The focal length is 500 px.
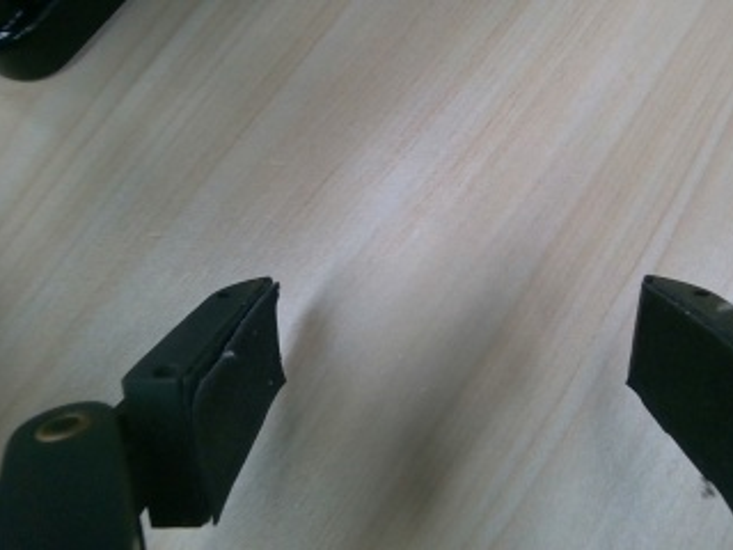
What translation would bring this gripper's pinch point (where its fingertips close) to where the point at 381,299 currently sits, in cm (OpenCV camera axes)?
(-1.5, -0.1, 1.3)

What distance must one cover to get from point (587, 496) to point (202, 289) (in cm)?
10.8

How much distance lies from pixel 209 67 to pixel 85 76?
32 mm

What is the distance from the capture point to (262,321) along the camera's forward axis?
3.51 inches

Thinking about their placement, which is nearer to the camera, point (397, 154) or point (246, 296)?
point (246, 296)

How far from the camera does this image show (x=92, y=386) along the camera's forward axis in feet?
0.406

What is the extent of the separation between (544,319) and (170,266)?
95 millimetres

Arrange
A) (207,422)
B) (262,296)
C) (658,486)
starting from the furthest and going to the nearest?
(658,486), (262,296), (207,422)

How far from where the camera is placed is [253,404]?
8.5 cm

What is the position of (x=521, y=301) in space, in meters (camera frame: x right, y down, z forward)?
(0.040, 0.007, 0.125)

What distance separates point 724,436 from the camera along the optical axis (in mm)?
68

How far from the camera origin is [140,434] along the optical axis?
2.58 inches

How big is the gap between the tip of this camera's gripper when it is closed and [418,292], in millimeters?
15

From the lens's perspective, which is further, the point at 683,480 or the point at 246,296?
the point at 683,480

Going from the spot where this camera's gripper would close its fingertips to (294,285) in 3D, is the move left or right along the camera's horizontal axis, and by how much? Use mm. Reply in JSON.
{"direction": "left", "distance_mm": 37}

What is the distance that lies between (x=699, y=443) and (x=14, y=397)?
0.144 metres

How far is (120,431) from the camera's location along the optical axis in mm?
64

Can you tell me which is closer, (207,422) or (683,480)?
(207,422)

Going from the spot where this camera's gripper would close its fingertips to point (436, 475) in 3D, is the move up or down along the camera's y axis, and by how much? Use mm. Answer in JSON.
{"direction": "down", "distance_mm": 41}

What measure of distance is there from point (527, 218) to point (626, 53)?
0.057 m

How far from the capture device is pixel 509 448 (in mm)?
120

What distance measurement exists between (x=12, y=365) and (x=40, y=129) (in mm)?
59

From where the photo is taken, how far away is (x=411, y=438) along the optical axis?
0.395 ft

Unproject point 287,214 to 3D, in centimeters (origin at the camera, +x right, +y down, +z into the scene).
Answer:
(-2.0, -1.6, 12.9)

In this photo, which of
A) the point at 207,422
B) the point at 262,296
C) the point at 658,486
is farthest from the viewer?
the point at 658,486

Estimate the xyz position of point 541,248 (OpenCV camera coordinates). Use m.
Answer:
(0.046, -0.007, 0.127)

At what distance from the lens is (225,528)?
0.389 feet
